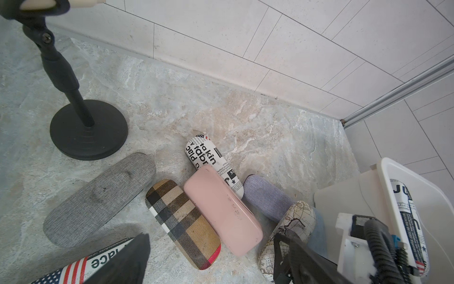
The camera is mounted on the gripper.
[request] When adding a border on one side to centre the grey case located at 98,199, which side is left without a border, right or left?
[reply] Right
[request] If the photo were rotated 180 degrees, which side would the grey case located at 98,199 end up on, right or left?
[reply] Right
